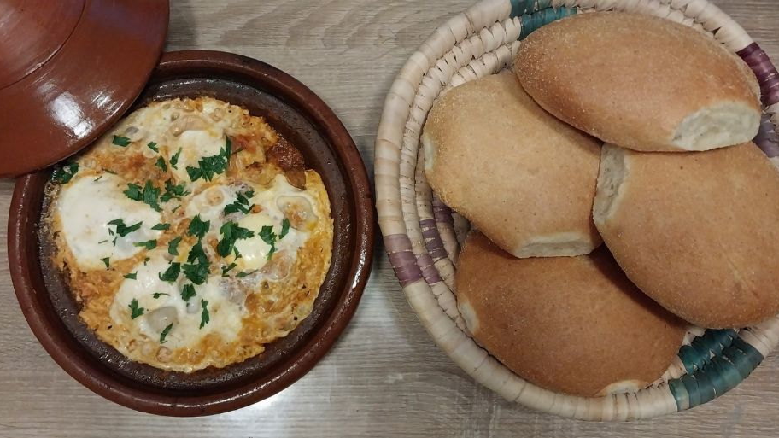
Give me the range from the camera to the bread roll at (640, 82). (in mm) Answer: 390
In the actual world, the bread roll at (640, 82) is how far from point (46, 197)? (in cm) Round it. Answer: 40
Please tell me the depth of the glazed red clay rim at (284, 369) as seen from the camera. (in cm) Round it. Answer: 45
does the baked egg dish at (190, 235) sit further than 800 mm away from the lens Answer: no
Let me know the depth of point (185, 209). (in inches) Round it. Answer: 19
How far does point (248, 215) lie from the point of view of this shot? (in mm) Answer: 478
